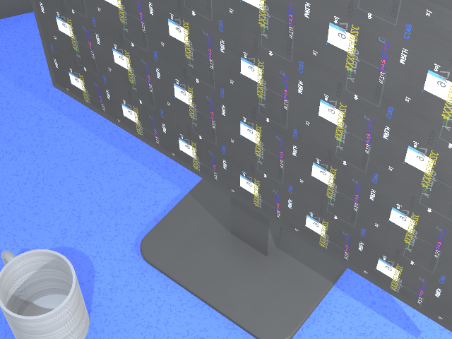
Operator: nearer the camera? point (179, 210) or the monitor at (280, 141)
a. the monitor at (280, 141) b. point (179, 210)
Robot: a
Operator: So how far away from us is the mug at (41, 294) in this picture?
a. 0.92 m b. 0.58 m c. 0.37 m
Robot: a
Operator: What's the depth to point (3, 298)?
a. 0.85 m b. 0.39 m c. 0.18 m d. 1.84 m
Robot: a
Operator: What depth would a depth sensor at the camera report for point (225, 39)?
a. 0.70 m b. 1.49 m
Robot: a
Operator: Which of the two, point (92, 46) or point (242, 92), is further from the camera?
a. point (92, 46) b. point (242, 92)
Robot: a
